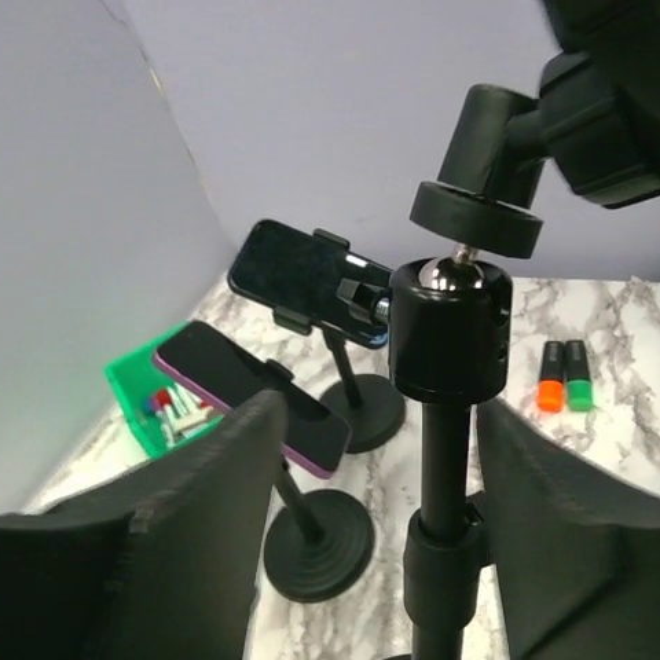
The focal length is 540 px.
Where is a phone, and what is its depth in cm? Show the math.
Position in the image: (290, 268)
Endpoints: (303, 317), (335, 240)
Size in pixels = sqrt((335 - 303)^2 + (317 - 240)^2) = 83 px
Actual size: about 7.6 cm
Distance = focal length * actual size / size in pixels = 540 * 7.6 / 83 = 49.4 cm
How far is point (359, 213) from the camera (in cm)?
84.2
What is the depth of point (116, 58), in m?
0.71
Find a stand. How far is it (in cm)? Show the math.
Position in the image: (321, 536)
Endpoints: (307, 602), (329, 490)
Size in pixels = sqrt((329 - 307)^2 + (602 - 490)^2) = 114 px
Actual size: about 10.7 cm
Distance = focal length * actual size / size in pixels = 540 * 10.7 / 114 = 50.7 cm
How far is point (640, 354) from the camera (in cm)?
64.3
